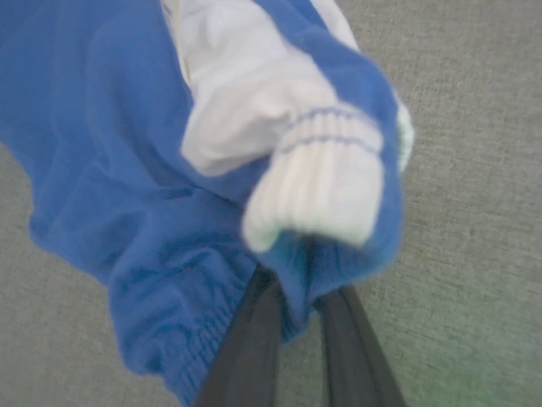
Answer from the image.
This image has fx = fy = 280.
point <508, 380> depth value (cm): 7.5
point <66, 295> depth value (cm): 13.1
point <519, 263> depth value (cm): 7.9
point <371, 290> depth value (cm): 9.0
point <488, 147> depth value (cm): 8.7
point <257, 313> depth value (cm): 6.6
